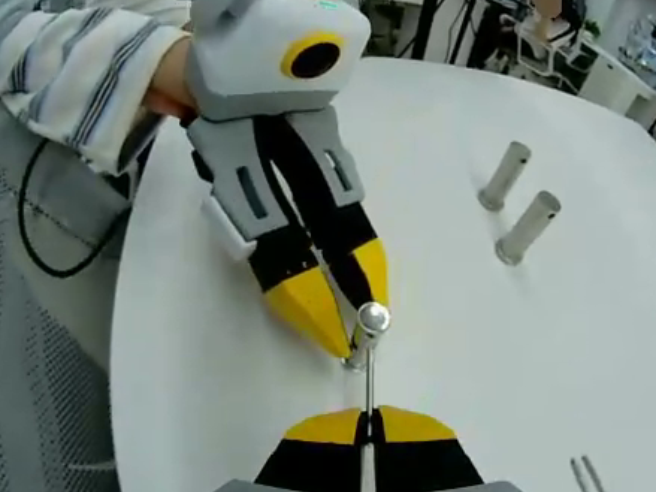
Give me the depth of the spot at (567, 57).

The camera is 86.7 inches from the spot at (567, 57).

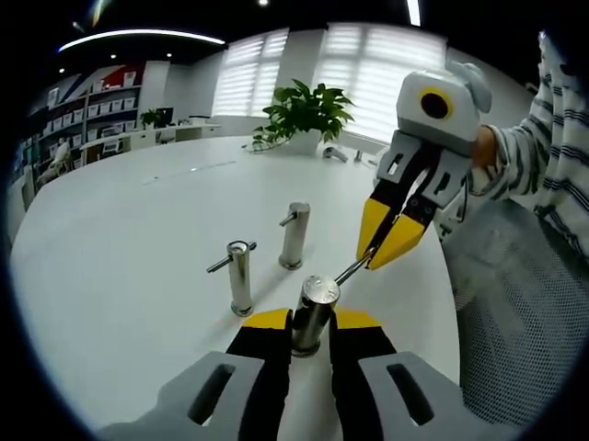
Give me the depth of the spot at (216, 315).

The camera is 5.1 inches from the spot at (216, 315).

